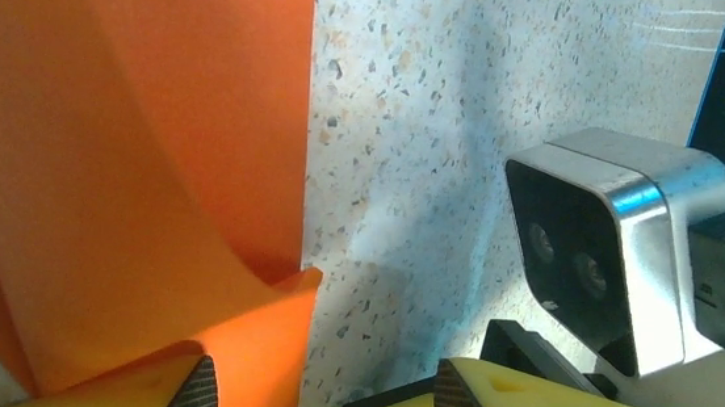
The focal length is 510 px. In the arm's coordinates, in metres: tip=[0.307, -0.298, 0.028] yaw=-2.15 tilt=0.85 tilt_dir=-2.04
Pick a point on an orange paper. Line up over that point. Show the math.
Orange paper: pixel (105, 67)
Where the gripper would land: (265, 341)
Gap right in the image ≈ -0.023 m
Gap up in the image ≈ 0.057 m
Image right, in the arm's axes = (cos(yaw), sin(yaw)) = (cos(-2.15), sin(-2.15)) = (-0.547, -0.837)
Image up, in the arm's axes = (-sin(yaw), cos(yaw)) = (0.837, -0.547)
Move = gap right × image right + gap up × image up = -0.023 × (-0.547, -0.837) + 0.057 × (0.837, -0.547) = (0.060, -0.012) m
Goal = tip + move = (0.307, -0.298) + (0.060, -0.012) = (0.367, -0.310) m
Distance to move = √(0.060² + (-0.012)²) = 0.061 m
Lined up to begin with (within 0.02 m)? 0.061 ≥ 0.02, so no
